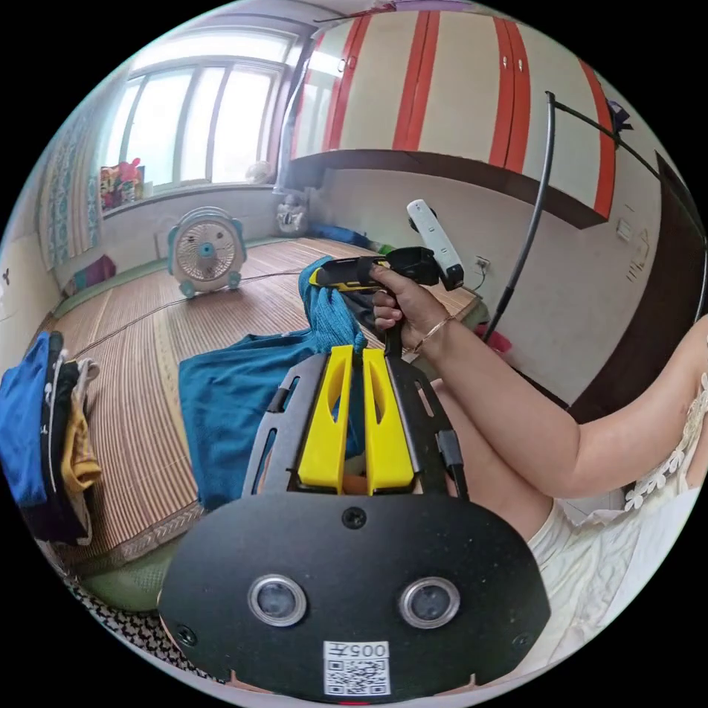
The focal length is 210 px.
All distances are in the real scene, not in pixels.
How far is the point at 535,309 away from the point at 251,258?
5.858 ft

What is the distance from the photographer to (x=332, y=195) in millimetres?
1607

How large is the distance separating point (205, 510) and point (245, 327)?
462 mm

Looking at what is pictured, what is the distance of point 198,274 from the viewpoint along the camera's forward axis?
0.617 metres

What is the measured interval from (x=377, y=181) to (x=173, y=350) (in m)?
1.751

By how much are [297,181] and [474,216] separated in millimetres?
1395

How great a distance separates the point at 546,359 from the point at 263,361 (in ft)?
5.521

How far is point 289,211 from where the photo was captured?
1512 mm

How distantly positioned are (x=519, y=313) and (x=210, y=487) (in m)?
1.657

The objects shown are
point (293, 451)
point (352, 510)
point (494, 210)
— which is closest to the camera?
point (352, 510)

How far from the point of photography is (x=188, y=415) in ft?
0.986

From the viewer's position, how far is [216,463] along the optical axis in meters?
0.267

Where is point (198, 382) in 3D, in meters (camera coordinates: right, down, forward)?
(-0.321, 0.056, 0.359)

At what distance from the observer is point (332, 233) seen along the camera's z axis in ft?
5.195

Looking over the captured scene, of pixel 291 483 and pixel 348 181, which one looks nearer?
pixel 291 483

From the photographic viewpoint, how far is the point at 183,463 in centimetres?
24.8

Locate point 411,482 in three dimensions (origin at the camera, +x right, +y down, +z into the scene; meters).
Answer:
(0.020, 0.044, 0.062)

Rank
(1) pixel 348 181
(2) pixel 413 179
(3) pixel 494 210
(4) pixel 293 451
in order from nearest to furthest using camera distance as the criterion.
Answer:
(4) pixel 293 451 → (3) pixel 494 210 → (2) pixel 413 179 → (1) pixel 348 181

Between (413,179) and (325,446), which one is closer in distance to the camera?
(325,446)

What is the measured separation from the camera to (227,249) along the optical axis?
2.131 feet

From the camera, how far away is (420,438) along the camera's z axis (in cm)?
7.3

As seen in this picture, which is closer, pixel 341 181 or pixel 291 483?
pixel 291 483

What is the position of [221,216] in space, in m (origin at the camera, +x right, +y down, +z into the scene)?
(-0.496, -0.513, 0.593)
